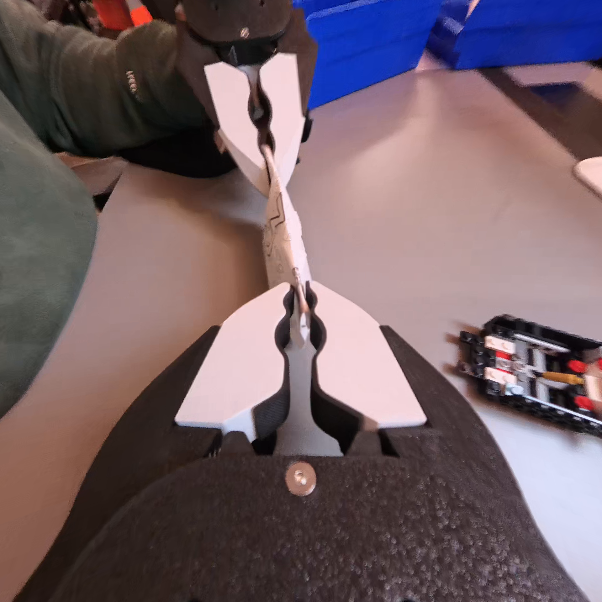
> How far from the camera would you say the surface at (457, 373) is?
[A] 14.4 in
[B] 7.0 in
B
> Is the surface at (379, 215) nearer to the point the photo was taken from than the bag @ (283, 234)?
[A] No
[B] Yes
A
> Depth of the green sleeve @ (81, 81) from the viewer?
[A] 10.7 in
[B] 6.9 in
A
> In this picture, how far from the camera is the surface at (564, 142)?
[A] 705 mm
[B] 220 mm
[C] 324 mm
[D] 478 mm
C
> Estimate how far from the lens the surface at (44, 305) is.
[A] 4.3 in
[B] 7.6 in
B
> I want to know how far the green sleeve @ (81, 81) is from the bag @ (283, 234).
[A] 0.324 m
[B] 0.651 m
A
